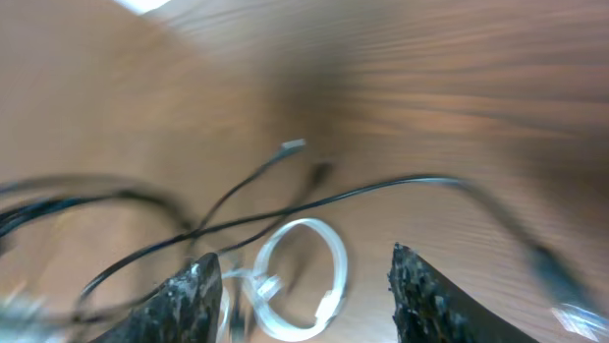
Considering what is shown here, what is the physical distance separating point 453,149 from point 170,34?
0.707 m

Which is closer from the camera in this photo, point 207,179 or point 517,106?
point 517,106

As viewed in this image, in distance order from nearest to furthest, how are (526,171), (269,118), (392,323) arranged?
1. (526,171)
2. (392,323)
3. (269,118)

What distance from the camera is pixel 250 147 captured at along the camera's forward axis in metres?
0.389

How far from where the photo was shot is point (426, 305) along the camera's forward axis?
69 mm

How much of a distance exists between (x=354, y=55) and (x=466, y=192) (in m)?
0.179

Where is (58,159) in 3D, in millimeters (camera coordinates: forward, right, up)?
(774, -614, 29)

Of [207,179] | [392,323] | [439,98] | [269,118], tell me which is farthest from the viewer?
[207,179]

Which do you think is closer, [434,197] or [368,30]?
[434,197]

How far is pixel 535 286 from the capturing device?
18.0cm

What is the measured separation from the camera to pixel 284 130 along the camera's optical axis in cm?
35.9

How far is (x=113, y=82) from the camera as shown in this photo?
2.740ft

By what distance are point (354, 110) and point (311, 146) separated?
0.056 meters

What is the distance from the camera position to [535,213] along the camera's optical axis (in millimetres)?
190

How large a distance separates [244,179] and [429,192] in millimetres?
219

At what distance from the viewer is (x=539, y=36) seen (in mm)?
216

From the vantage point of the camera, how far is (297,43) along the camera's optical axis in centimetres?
39.2

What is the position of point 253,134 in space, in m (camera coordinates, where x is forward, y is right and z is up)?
(0.394, -0.063, 0.046)

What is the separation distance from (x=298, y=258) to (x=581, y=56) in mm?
251

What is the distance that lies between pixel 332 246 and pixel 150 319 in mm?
218

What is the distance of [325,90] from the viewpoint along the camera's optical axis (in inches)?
13.18

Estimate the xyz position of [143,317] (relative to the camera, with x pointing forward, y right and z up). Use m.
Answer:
(0.065, -0.033, -0.030)

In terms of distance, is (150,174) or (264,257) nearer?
(264,257)
